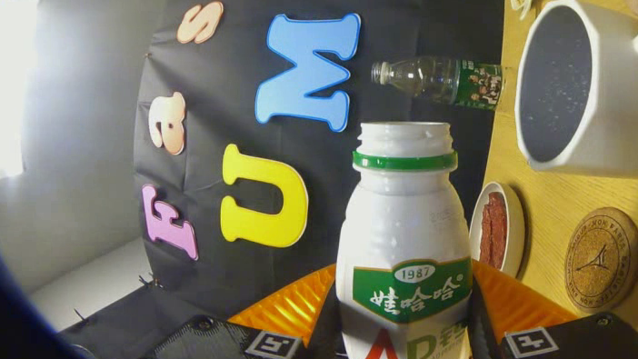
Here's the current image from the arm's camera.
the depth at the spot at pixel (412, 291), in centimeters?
9.2 centimeters.
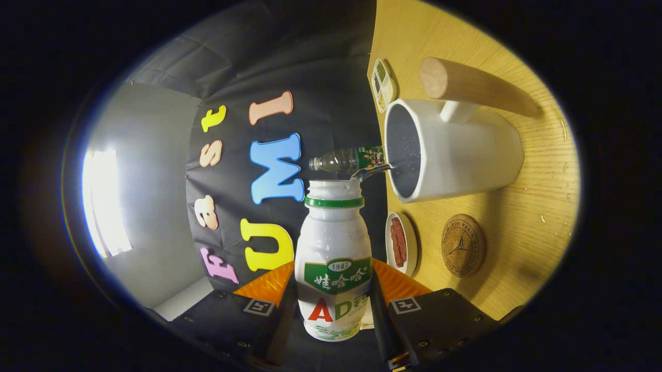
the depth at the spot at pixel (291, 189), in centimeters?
78.7 centimeters.
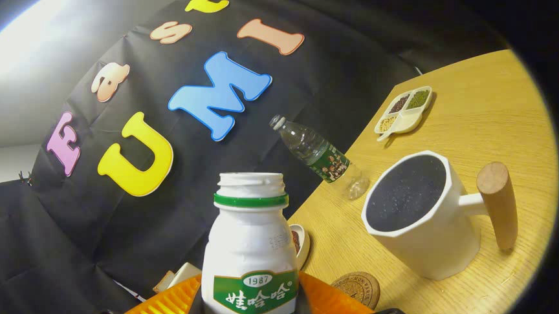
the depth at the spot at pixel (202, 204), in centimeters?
70.7 centimeters.
